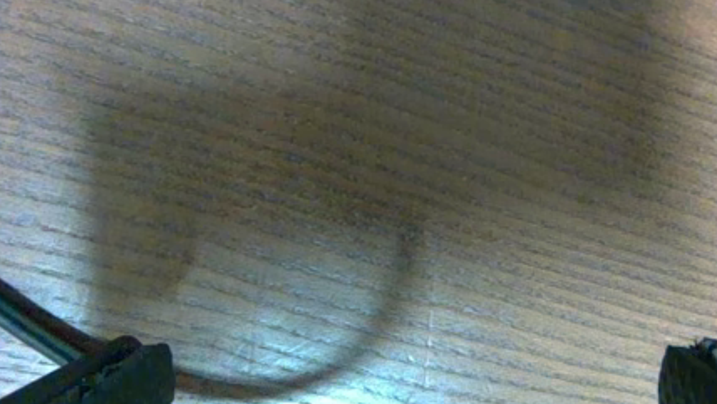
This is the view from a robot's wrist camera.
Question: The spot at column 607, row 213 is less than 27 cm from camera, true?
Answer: yep

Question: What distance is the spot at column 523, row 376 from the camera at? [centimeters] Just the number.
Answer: 13.2

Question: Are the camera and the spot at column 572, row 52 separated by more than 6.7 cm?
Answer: yep

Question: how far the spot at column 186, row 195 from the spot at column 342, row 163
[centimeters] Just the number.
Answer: 3.3

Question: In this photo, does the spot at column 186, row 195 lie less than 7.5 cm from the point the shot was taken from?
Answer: nope

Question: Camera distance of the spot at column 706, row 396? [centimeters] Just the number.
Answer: 7.7

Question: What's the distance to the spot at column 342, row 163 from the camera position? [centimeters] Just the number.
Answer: 12.1

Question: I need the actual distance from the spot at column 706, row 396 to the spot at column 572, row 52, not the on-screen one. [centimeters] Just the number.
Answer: 7.8

